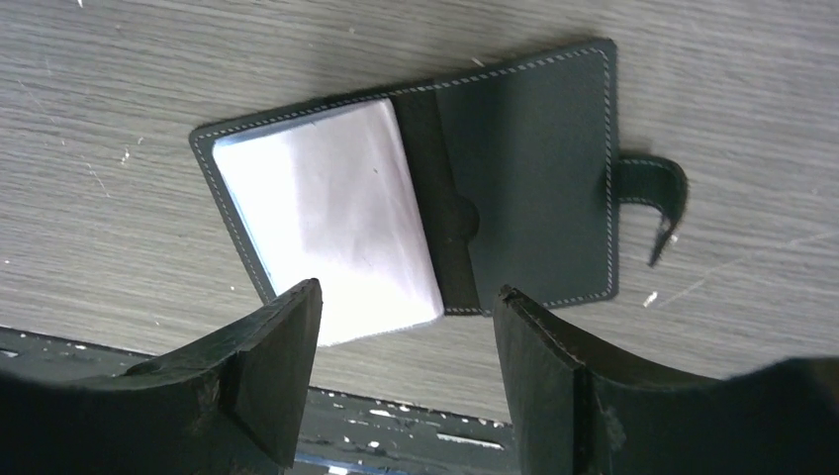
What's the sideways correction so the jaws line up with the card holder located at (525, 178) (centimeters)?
right: 4
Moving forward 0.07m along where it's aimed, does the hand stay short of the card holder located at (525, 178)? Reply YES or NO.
NO
